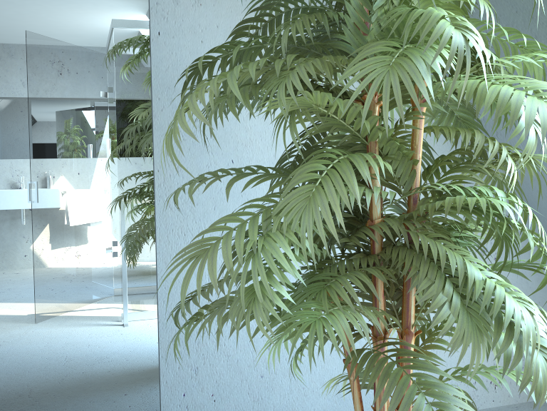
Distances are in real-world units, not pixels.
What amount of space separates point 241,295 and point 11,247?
1.38 m

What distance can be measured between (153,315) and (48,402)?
46 centimetres

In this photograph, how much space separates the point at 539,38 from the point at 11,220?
1.84 metres

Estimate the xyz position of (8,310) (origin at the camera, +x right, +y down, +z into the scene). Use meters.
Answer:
(-0.90, 0.35, 2.17)

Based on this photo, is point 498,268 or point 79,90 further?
point 79,90

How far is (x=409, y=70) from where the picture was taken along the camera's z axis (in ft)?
3.10

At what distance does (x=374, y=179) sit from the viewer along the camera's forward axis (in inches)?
51.2

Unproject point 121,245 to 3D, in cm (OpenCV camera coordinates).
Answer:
(-54, 14, 226)

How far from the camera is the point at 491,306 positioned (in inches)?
45.9

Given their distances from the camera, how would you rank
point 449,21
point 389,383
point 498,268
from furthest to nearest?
point 498,268 → point 389,383 → point 449,21

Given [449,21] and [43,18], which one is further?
[43,18]

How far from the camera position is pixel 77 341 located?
224 cm

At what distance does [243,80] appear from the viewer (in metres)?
1.27

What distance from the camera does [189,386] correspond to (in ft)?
7.69

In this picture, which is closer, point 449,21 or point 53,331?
point 449,21

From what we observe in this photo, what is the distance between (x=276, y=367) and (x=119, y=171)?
3.12ft

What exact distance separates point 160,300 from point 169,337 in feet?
0.46

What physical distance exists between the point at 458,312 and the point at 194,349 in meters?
1.41

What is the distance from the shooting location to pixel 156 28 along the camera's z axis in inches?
88.4

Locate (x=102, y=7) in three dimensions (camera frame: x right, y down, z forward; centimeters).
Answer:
(-60, -69, 221)

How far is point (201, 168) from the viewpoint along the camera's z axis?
2.32 metres

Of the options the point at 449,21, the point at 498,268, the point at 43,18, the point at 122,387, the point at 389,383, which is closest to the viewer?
the point at 449,21

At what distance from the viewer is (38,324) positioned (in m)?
2.20
